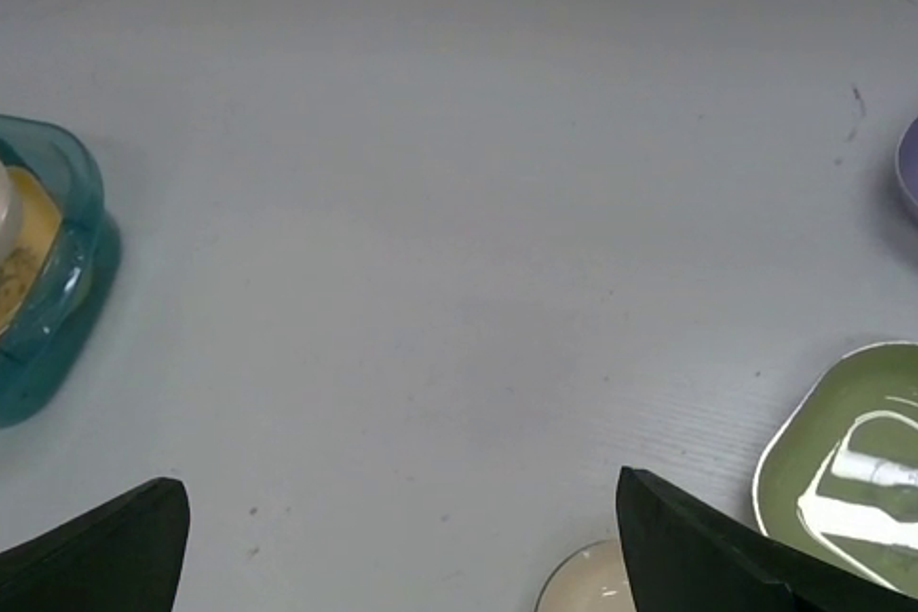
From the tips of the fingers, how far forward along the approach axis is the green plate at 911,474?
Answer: 5.5 inches
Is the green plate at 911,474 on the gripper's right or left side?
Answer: Right
